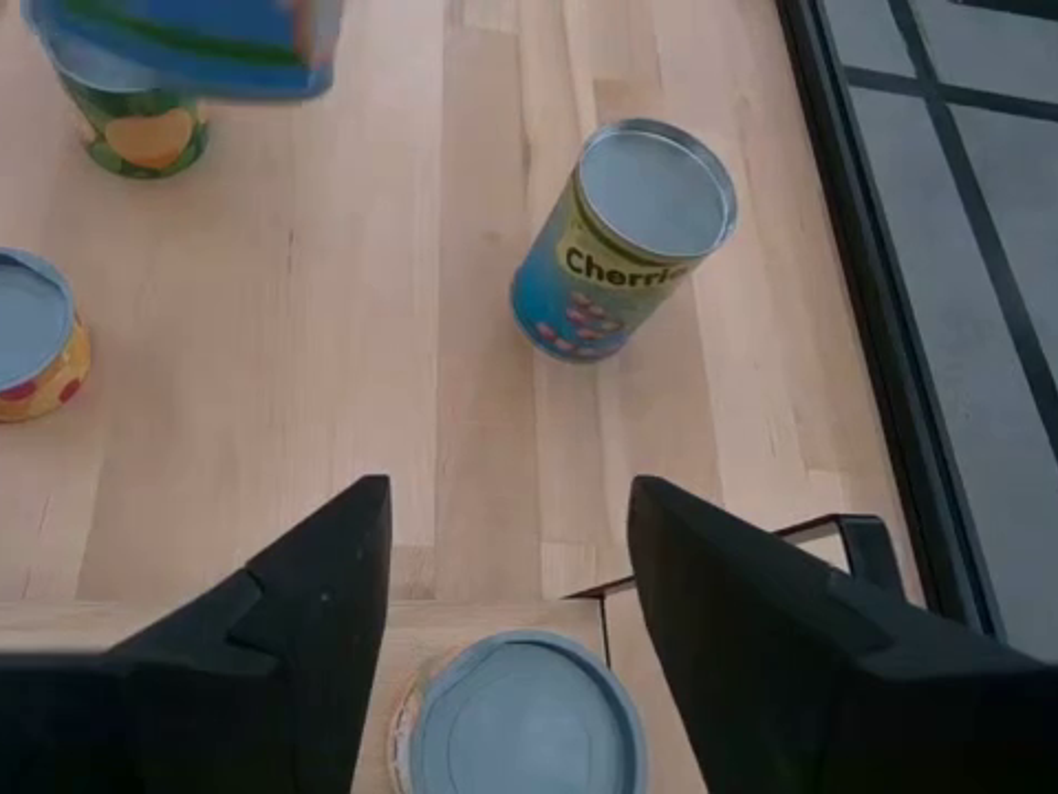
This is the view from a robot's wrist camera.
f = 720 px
Q1. Tell me the width of the can at 642,219 in the real world. A rough figure will do. Say it as you would aloud.
A1. Sixty millimetres

Q2. Find the distance between the can at 642,219 and the camera. A rough figure will do. Say it as you would aloud.
A2. Two hundred seventy-eight millimetres

Q3. In the real world, how long is the can at 642,219? A rough figure will do. Say it as you would aloud.
A3. One hundred thirteen millimetres

